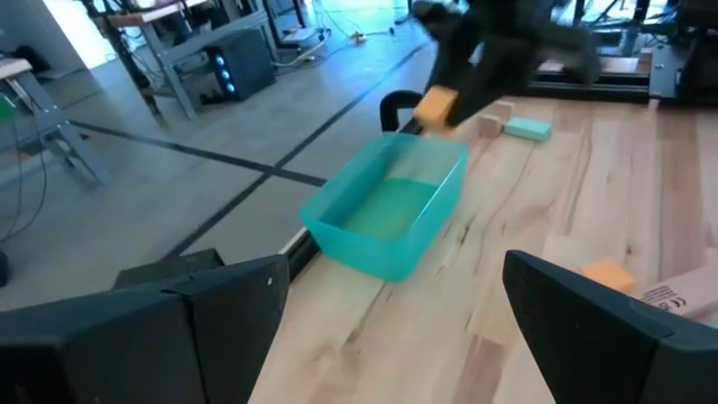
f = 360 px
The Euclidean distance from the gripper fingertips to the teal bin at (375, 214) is 355 mm.
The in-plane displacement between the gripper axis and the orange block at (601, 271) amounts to 195 mm right and 103 mm down.
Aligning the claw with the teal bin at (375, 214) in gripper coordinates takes 5 mm right and 114 mm down.
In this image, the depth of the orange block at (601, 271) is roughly 310 mm.
